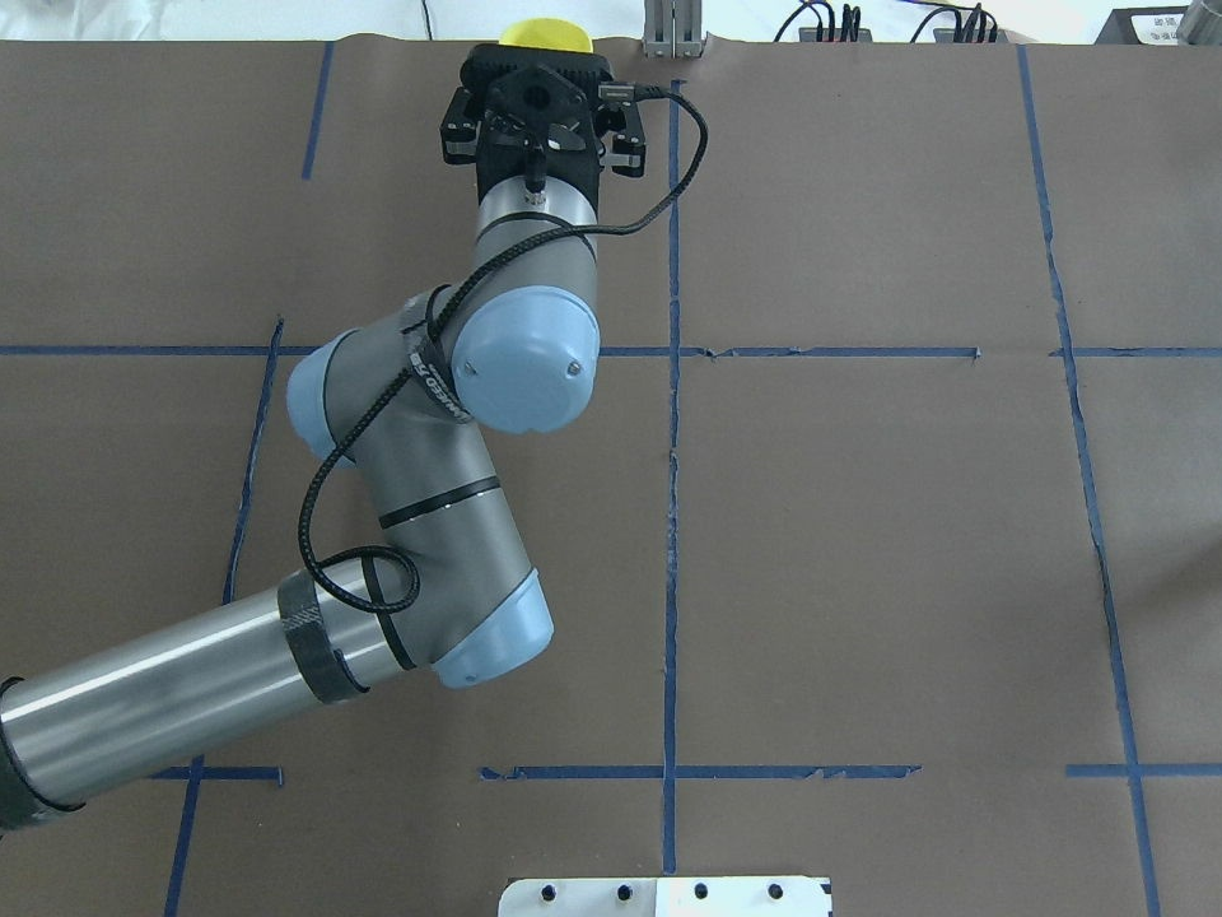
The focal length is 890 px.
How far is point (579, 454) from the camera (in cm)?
85.4
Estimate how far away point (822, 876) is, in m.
0.726
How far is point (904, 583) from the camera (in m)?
0.818
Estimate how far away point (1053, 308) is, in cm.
91.8
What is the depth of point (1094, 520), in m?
0.836
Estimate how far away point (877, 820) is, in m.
0.743
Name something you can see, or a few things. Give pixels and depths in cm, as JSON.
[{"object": "aluminium frame post", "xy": [674, 29], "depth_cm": 99.3}, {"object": "silver metal cup", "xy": [1198, 26], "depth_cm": 107.9}]
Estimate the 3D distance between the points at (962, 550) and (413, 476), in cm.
52.4
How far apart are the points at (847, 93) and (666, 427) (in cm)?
46.1
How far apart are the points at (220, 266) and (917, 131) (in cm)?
76.4
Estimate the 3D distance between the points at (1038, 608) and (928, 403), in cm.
21.9
